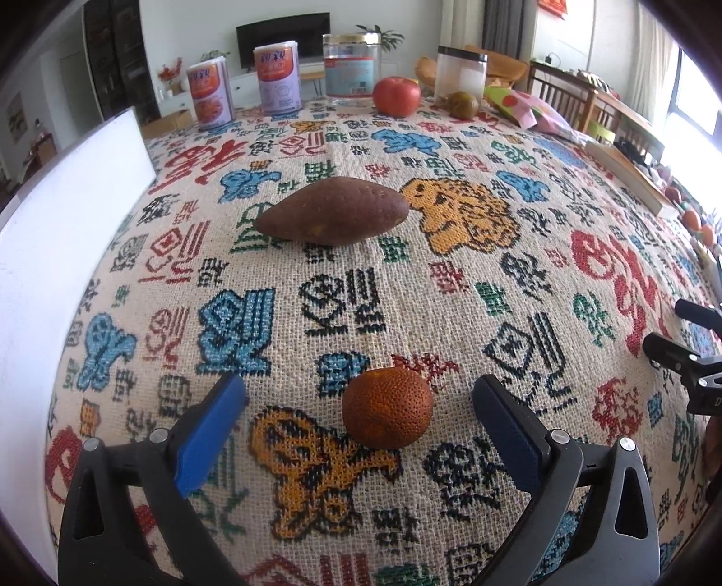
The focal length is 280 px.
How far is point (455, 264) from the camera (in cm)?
15.3
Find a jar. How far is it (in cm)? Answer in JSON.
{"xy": [357, 61], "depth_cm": 29.5}
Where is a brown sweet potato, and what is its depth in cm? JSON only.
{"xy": [334, 210], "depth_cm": 13.7}
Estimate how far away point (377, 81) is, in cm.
33.6
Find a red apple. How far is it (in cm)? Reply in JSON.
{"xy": [397, 96], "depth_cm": 29.1}
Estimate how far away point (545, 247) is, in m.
0.17
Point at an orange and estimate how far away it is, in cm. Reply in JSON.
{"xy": [387, 405], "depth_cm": 8.4}
